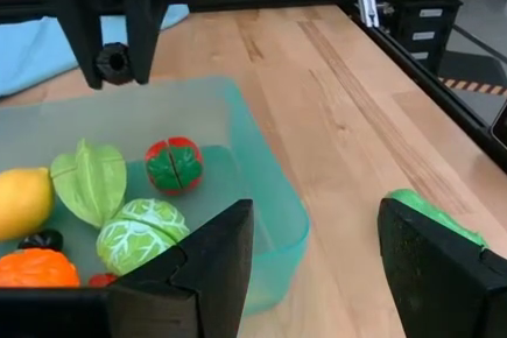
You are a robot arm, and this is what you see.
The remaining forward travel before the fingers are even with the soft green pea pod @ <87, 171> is 14.5cm.
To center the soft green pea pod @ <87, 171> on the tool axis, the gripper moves 14.8cm to the left and 4.6cm down.
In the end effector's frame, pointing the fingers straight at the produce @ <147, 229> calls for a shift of 9.2cm to the left and 6.3cm down.
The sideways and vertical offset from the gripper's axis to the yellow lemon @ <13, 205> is 18.9cm to the left and 6.1cm down.
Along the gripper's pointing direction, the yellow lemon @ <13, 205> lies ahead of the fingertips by 12.2cm.
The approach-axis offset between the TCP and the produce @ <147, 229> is 9.8cm.
